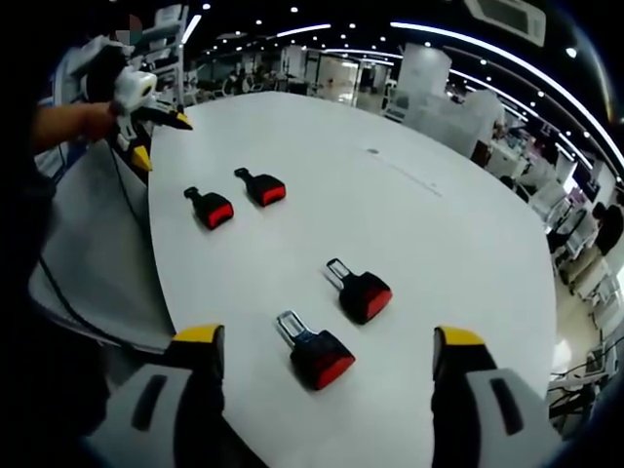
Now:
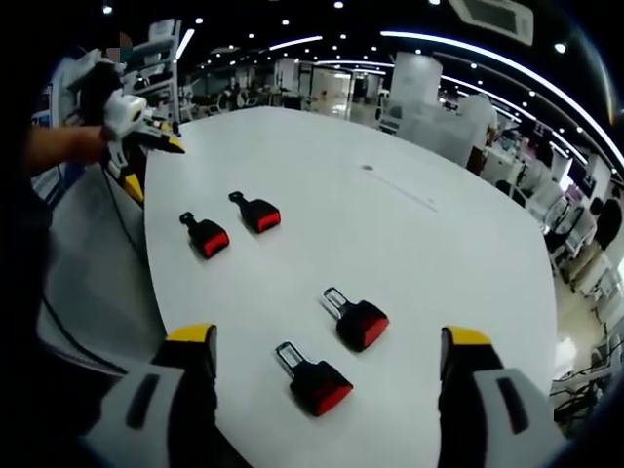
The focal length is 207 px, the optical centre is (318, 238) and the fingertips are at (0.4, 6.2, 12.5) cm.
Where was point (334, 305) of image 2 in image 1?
[337, 276]
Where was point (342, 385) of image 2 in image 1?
[344, 356]
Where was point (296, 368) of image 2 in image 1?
[297, 337]
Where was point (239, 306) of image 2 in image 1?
[241, 276]
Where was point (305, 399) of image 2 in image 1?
[306, 371]
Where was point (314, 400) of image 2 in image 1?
[314, 372]
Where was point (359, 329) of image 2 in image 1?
[362, 300]
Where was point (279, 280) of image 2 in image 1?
[282, 251]
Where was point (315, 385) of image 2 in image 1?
[316, 356]
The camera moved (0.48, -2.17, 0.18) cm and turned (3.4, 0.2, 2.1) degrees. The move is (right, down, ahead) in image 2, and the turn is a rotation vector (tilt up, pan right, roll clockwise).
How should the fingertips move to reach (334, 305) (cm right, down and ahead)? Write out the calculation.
Same point in image 1: (337, 276)
Lens distortion: too large to triangulate
Depth ≈ 24.7 cm
Right of the camera ≈ 2.1 cm
Down from the camera ≈ 8.3 cm
From the fingertips = (right, down, depth) - fingertips = (2.1, 8.3, 24.7) - (0.4, 6.2, 12.5) = (1.7, 2.1, 12.2) cm
Would closing now pinch that exact spot? no
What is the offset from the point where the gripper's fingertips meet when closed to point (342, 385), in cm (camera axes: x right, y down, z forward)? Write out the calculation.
Same point in image 1: (344, 356)
Lens distortion: too large to triangulate
Depth ≈ 16.0 cm
Right of the camera ≈ 2.3 cm
Down from the camera ≈ 14.0 cm
From the fingertips = (right, down, depth) - fingertips = (2.3, 14.0, 16.0) - (0.4, 6.2, 12.5) = (1.9, 7.8, 3.5) cm
Would closing now pinch that exact spot? no
